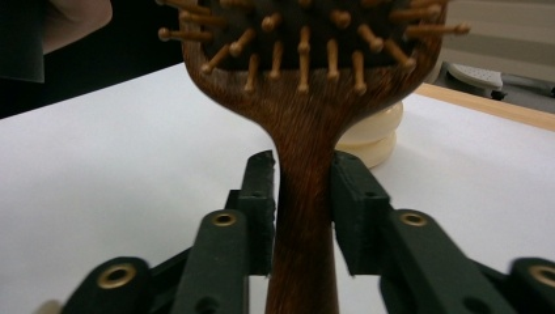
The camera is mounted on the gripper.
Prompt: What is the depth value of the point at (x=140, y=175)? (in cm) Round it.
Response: I'd say 30cm.

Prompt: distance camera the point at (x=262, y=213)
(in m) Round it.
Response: About 0.07m.

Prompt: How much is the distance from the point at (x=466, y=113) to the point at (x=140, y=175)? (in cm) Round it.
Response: approx 41cm

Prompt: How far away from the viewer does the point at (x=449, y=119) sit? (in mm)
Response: The point at (x=449, y=119) sits about 363mm away.

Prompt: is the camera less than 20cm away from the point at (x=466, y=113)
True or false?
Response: False.

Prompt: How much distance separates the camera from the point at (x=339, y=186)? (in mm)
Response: Maybe 81mm.

